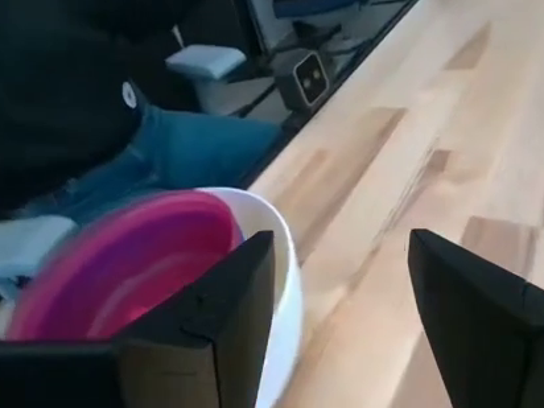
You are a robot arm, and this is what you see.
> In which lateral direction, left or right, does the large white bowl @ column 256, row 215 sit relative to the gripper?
left
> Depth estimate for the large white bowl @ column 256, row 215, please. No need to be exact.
25 centimeters
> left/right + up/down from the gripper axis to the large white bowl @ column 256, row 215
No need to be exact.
left: 4 centimeters / down: 6 centimeters
